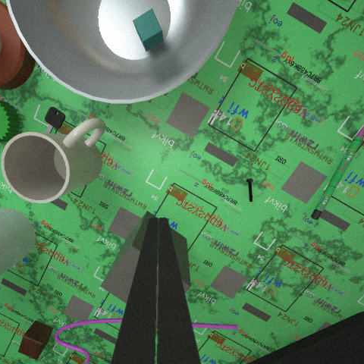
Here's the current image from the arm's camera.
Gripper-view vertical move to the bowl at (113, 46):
up
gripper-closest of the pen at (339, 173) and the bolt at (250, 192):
the bolt
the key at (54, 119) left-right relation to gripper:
left
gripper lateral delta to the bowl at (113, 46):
left: 5.2 cm
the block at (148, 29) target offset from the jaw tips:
left: 1.0 cm, then up: 13.5 cm, then forward: 13.2 cm
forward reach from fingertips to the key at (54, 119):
14.8 cm
